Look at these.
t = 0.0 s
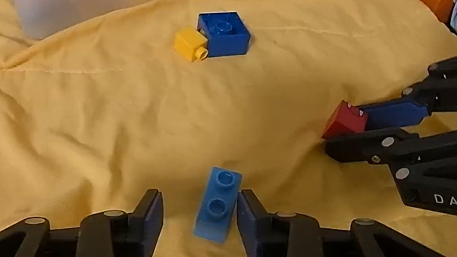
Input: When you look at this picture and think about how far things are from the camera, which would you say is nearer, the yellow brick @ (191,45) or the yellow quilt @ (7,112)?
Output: the yellow quilt
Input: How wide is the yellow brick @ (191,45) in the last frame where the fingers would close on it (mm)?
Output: 25 millimetres
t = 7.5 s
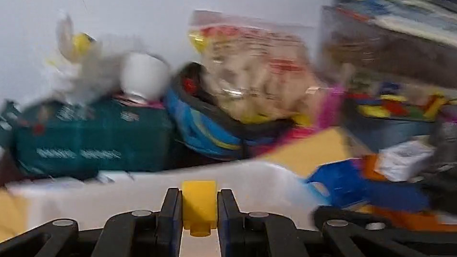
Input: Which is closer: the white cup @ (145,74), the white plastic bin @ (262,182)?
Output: the white plastic bin
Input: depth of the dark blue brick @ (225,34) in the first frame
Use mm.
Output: 248 millimetres
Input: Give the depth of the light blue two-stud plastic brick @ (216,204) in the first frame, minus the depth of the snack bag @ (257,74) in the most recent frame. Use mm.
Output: -430 millimetres
